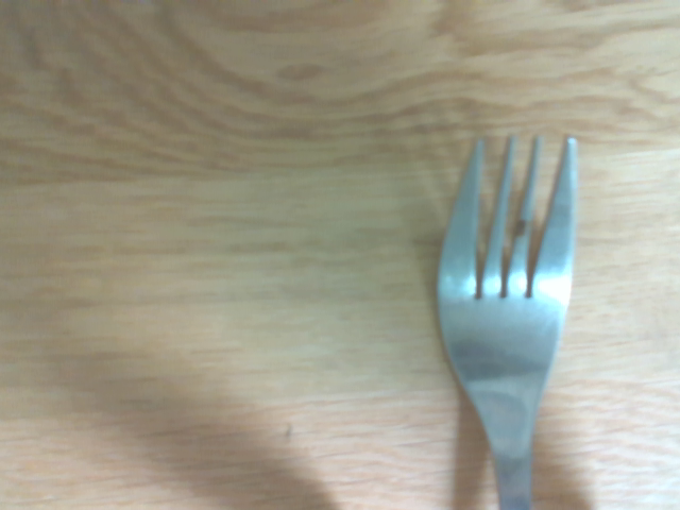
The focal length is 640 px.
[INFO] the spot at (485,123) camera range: 14 cm
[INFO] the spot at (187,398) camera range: 14 cm
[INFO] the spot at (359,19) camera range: 14 cm
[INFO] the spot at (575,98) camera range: 14 cm
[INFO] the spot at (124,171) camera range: 14 cm
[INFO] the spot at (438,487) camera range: 15 cm
